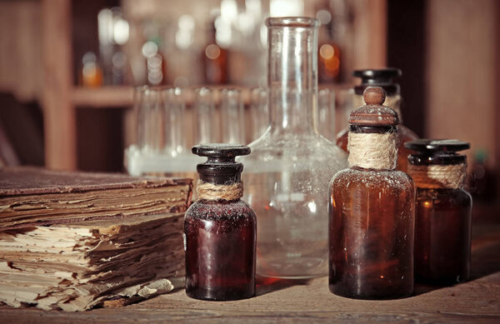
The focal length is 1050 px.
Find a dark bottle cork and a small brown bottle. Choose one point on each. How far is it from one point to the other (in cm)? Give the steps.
Dark bottle cork: at (220, 162), depth ≈ 65.2 cm
Small brown bottle: at (372, 210), depth ≈ 65.4 cm
Difference in the image plane ≈ 9.9 cm
Depth difference = 65.4 - 65.2 = 0.2 cm
Total distance = sqrt(difference in the image plane^2 + depth difference^2) = sqrt(9.9^2 + 0.2^2) = 9.9 cm
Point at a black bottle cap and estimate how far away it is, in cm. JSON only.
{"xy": [437, 152], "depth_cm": 70.1}
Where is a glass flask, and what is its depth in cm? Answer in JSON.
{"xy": [292, 160], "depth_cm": 73.2}
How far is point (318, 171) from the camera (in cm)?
72.5
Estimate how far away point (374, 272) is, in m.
0.66
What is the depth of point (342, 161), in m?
0.73
